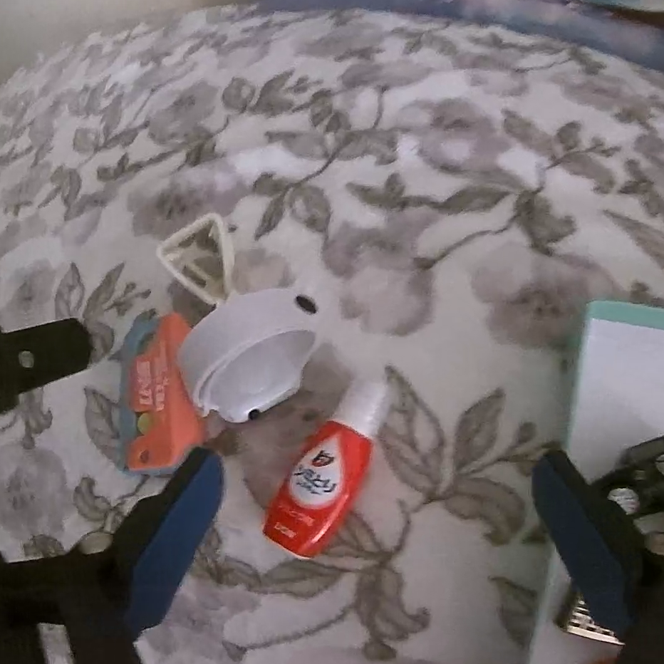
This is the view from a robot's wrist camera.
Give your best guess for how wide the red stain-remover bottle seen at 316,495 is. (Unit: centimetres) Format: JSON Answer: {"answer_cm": 2.5}
